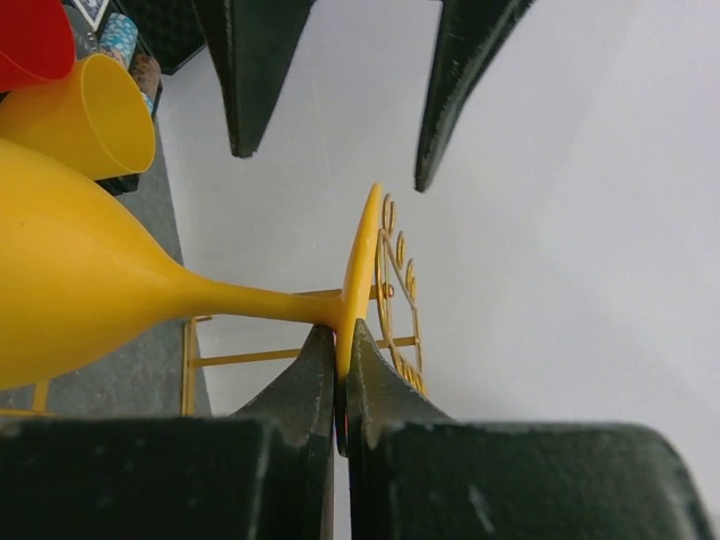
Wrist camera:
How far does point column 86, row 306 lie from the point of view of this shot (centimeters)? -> 12 centimeters
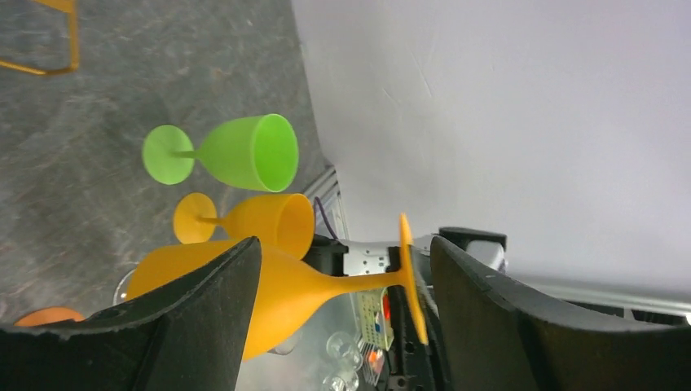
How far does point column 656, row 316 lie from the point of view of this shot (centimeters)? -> 73 centimeters
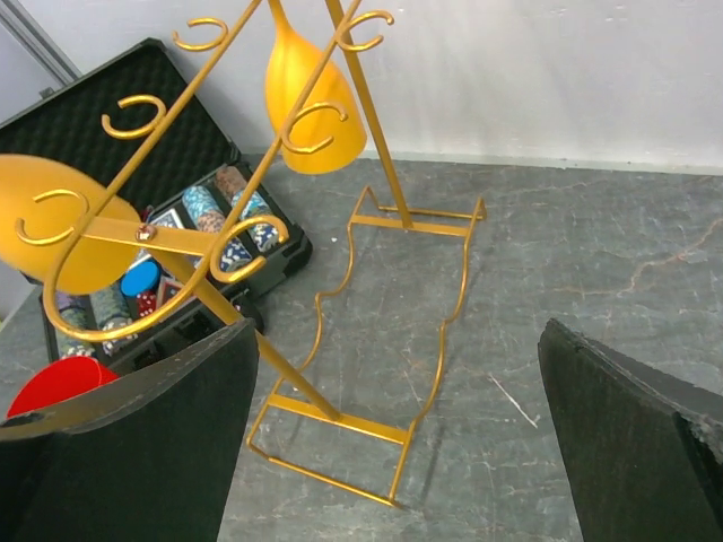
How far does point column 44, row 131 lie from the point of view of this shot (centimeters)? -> 71 centimeters
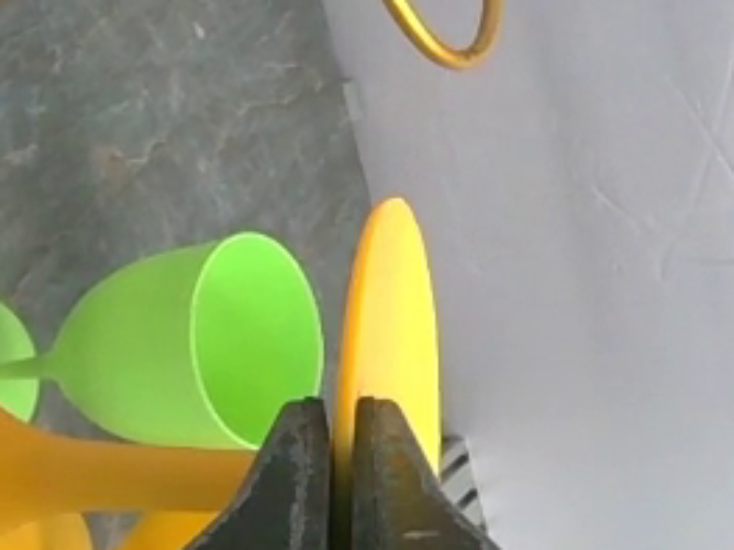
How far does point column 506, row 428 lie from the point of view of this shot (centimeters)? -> 92 centimeters
